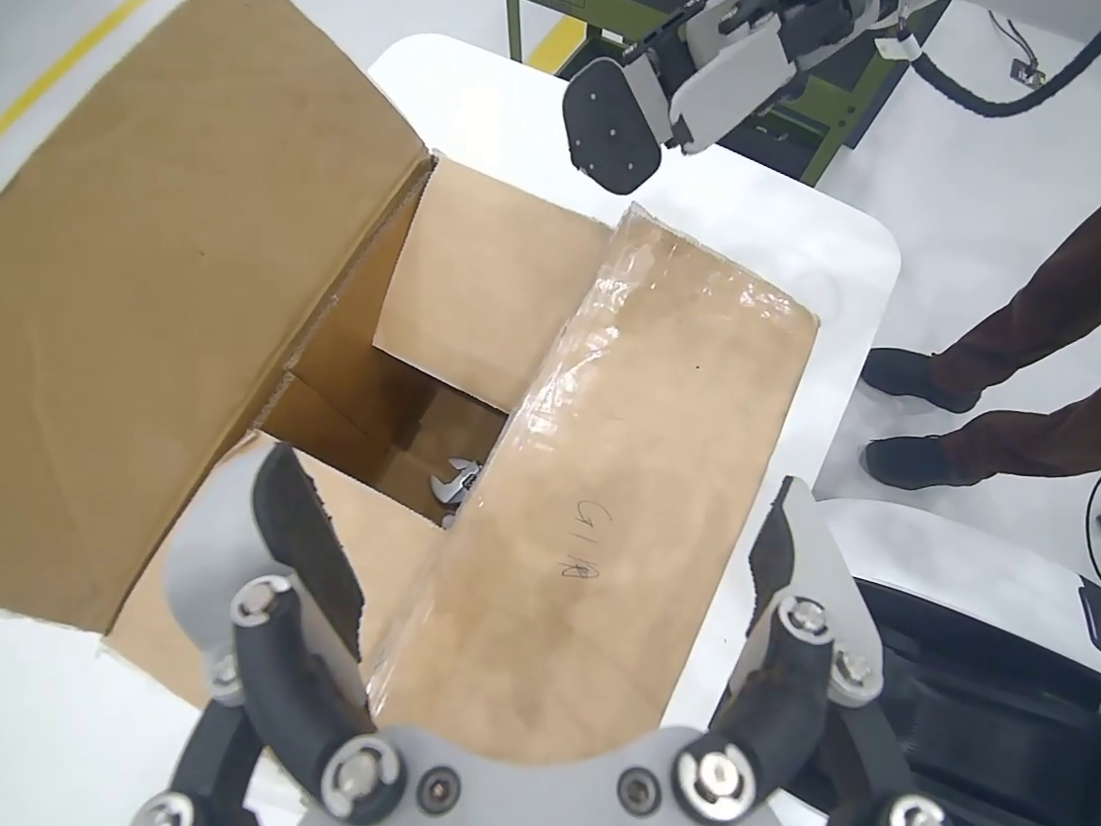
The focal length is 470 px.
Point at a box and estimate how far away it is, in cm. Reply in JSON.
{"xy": [234, 245], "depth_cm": 22.5}
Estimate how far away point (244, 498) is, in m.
0.087
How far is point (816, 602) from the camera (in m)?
0.087
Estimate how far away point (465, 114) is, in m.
0.484
